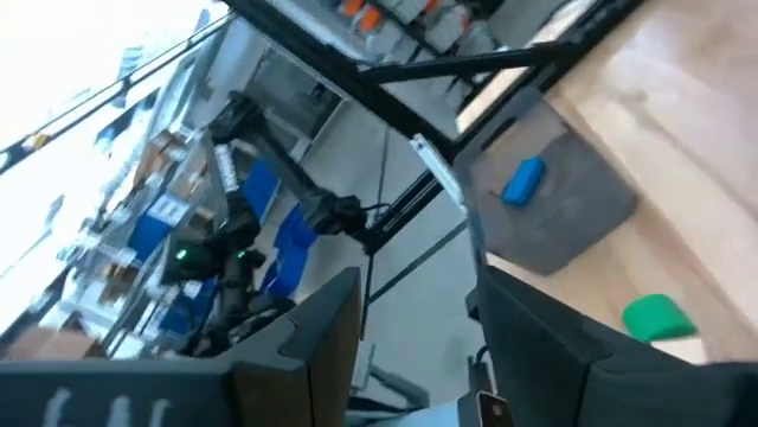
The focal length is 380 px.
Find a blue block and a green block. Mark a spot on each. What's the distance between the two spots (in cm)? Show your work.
Blue block: pixel (519, 189), depth ≈ 46.8 cm
Green block: pixel (656, 320), depth ≈ 26.5 cm
Offset in the image plane ≈ 10.8 cm
Depth offset = 46.8 − 26.5 = 20.3 cm
Distance = √(offset in the image plane² + depth offset²) = √(10.8² + 20.3²) = 23.0 cm
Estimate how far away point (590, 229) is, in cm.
35.1
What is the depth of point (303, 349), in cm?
6.1
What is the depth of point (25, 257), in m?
3.047
